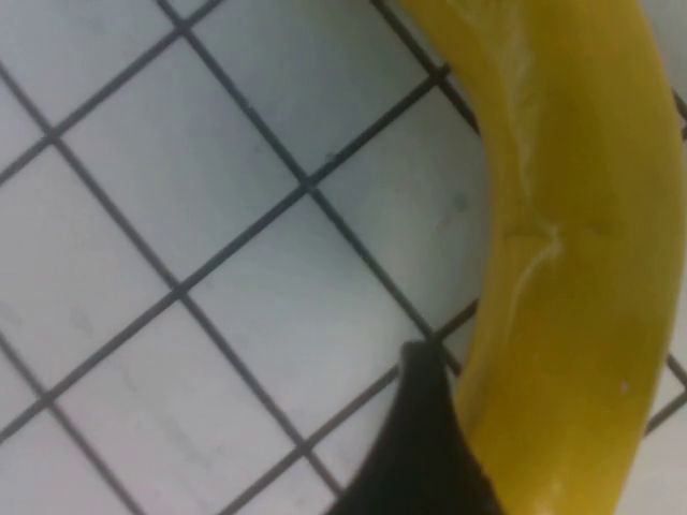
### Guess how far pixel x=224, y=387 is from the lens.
6.1 in

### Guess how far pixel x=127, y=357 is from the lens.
6.1 in

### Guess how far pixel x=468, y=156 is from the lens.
6.1 in

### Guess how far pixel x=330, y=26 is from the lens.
6.1 in

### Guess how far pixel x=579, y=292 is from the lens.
4.5 in

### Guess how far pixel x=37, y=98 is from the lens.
6.2 in

